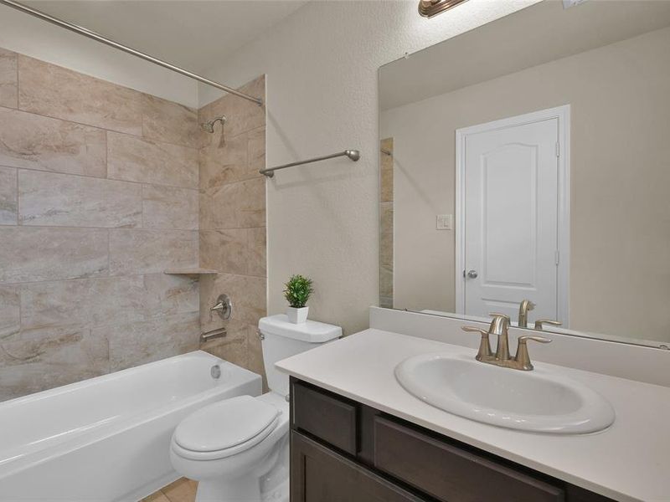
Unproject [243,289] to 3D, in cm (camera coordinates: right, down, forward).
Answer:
(-61, 25, 224)

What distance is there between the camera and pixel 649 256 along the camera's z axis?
3.24ft

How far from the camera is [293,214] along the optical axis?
1.92 meters

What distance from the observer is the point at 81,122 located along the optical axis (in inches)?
79.5

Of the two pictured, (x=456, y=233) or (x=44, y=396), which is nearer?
(x=456, y=233)

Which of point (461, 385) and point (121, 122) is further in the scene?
point (121, 122)

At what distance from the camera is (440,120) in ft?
4.45

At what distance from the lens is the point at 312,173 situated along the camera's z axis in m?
1.82

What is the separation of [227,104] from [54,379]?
6.63ft

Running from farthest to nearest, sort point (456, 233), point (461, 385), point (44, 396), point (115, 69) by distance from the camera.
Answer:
point (115, 69)
point (44, 396)
point (456, 233)
point (461, 385)

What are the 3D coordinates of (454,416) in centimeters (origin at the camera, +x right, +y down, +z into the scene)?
(27, 37, 77)

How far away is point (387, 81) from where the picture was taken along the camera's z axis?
4.91 feet

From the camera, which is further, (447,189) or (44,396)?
(44,396)

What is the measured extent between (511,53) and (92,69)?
91.4 inches

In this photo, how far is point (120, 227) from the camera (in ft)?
7.20

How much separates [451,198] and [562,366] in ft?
2.17

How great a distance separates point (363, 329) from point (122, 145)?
6.39 ft

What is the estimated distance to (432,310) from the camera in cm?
138

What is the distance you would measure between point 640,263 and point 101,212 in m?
2.61

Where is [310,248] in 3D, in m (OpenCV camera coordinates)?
(-0.14, -0.01, 1.85)

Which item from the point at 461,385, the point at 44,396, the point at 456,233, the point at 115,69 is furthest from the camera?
the point at 115,69

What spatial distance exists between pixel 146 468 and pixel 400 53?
87.7 inches

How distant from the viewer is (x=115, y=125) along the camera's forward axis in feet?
7.10
